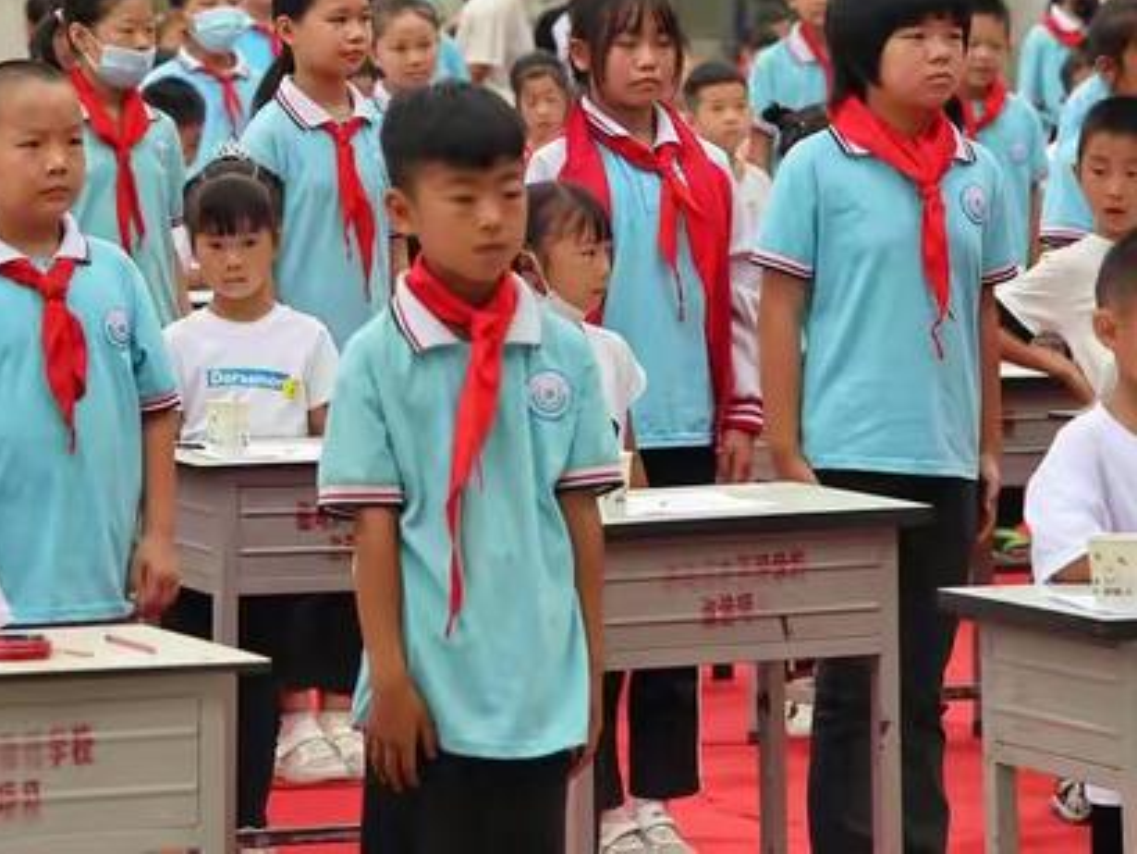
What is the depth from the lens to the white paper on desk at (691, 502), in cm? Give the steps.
Edge pixels: (607, 509), (774, 501)
Physical size parallel to the image plane: about 30.2 cm
Size in the image = sqrt((774 - 607)^2 + (509 - 501)^2) = 167 px
Focal length: about 5280 px
Distance from the camera = focal length * physical size / size in the image = 5280 * 30.2 / 167 = 954.8 cm
